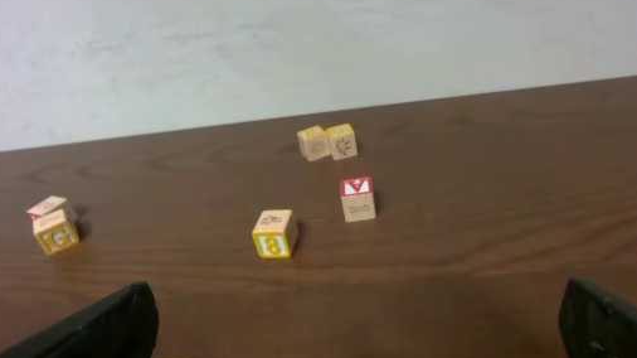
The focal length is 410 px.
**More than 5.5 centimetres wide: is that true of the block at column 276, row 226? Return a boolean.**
False

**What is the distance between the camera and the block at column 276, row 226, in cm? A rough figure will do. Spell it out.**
Thirty-five centimetres

